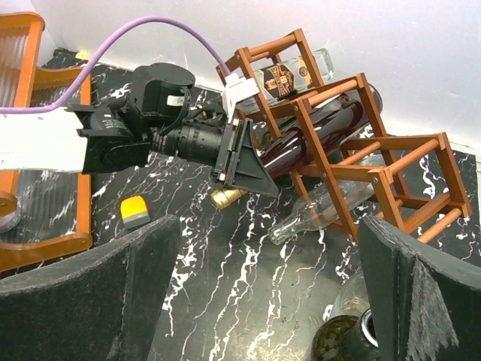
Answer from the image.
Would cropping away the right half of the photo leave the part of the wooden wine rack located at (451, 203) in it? no
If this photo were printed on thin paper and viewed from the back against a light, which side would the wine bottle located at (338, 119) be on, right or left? left
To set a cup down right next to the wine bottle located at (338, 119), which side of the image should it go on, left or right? right
